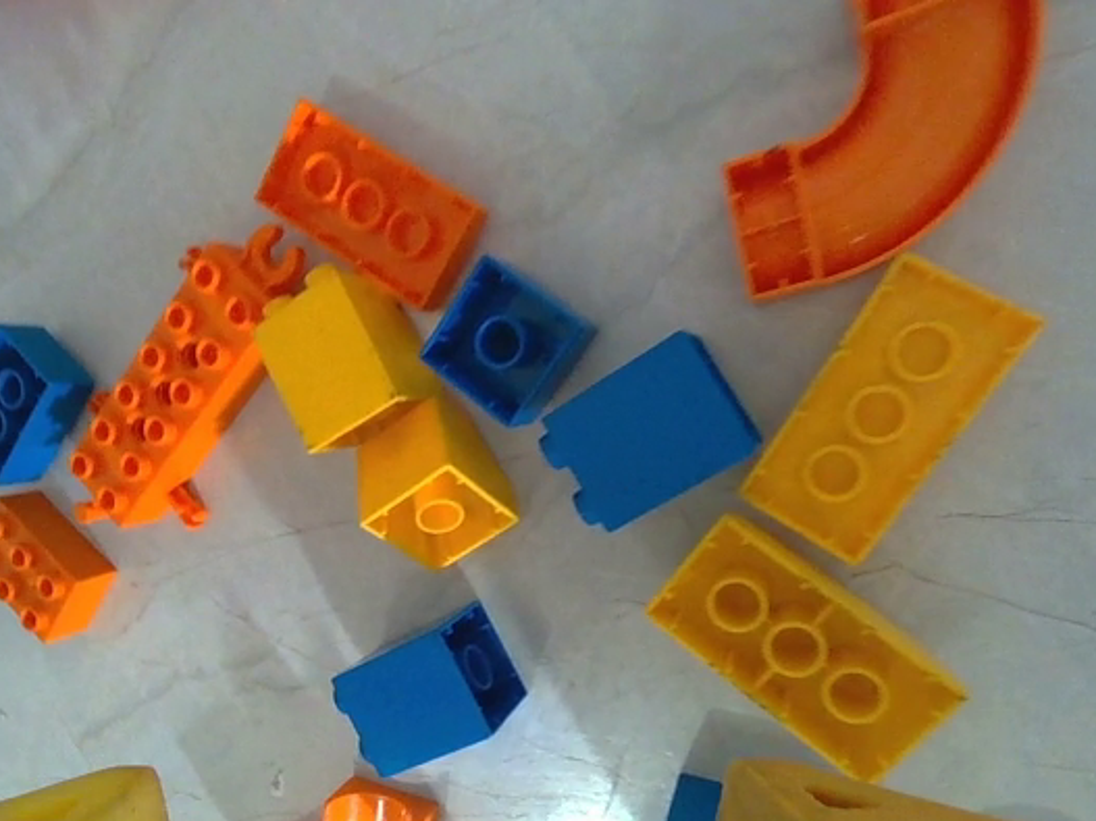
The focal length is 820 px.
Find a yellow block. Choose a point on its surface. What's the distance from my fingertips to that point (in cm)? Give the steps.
Where the fingertips would meet: at (440, 809), depth ≈ 9.3 cm
Yellow block: at (932, 341), depth ≈ 17.8 cm
Ahead = object depth - fingertip depth = 17.8 - 9.3 = 8.5 cm
Right of the fingertips ≈ 11.0 cm
Down from the fingertips ≈ -7.0 cm
Total distance = sqrt(ahead^2 + right^2 + down^2) = sqrt(8.5^2 + 11.0^2 + (-7.0)^2) = 15.6 cm
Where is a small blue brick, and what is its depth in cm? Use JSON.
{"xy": [28, 393], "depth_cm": 27.8}
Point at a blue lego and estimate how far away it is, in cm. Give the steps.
Pixel: (651, 431)
Opposite edges: (577, 479), (727, 385)
Span in pixels = sqrt((727 - 577)^2 + (479 - 385)^2) = 177 px
Physical span ≈ 3.9 cm
Distance from the camera = focal length * physical span / span in pixels = 820 * 3.9 / 177 = 18.1 cm
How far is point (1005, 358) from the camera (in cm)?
17.2
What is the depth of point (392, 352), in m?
0.217
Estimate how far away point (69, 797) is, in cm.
8.2
